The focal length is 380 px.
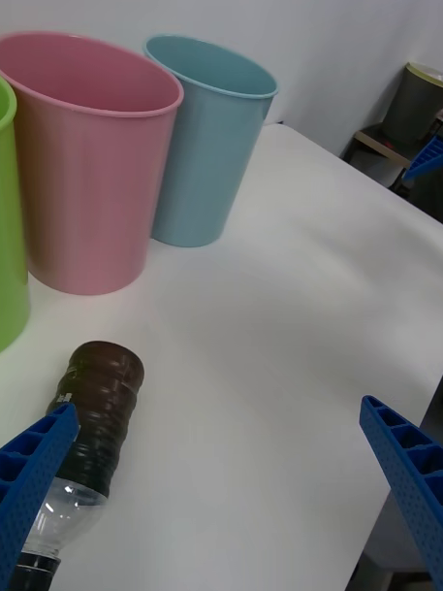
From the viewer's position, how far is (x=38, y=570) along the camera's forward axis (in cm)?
23.6

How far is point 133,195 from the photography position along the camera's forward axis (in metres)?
0.369

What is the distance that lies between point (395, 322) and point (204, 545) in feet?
1.341

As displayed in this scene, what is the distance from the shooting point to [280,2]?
27.87 inches

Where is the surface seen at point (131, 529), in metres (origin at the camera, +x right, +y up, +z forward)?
(-0.072, -0.187, 0.299)

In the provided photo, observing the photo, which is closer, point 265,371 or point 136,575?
point 136,575

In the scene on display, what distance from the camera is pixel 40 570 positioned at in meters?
0.237

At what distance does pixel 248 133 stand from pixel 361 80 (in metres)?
0.956

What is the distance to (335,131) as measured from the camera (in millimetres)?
1299

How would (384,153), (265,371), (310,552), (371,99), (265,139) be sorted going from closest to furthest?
(310,552) → (265,371) → (265,139) → (371,99) → (384,153)

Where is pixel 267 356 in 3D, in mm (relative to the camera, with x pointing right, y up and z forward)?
(54, -73, 454)

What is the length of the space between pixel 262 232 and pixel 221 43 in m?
0.344

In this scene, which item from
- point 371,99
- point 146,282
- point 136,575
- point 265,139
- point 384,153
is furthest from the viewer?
point 384,153

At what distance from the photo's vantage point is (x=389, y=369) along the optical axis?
49.4 cm

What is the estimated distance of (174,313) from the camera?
464mm

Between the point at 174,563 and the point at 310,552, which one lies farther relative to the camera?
the point at 310,552

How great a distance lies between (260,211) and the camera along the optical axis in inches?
26.85

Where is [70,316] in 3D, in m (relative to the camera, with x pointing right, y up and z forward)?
(-0.168, -0.024, 0.423)

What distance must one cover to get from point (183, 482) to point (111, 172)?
11.06 inches

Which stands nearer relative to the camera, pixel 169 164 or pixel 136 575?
pixel 136 575

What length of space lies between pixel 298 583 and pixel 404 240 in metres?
0.635

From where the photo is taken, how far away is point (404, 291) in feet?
2.048

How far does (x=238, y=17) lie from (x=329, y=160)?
1.260 ft
